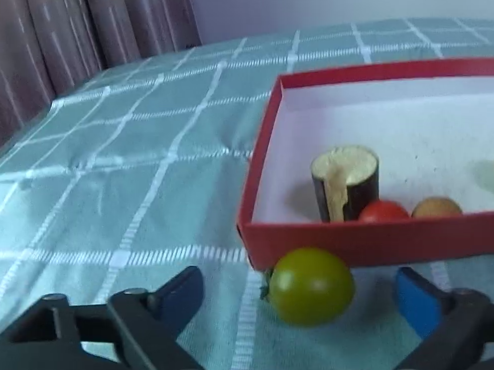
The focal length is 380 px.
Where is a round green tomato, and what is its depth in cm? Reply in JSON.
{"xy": [313, 286], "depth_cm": 14.1}
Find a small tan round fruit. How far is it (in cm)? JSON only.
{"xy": [436, 207], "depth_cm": 16.7}
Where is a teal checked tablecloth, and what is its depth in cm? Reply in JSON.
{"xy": [110, 145], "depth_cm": 33.4}
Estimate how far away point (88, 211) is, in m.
0.249
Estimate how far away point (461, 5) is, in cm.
94.0
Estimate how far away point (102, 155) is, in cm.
31.9
